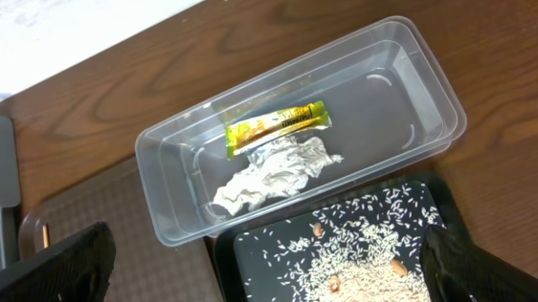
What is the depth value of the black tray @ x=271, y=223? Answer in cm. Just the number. 39.5
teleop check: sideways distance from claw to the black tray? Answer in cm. 0.8 to the right
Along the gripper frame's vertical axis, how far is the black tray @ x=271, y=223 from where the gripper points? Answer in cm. 19.2 down
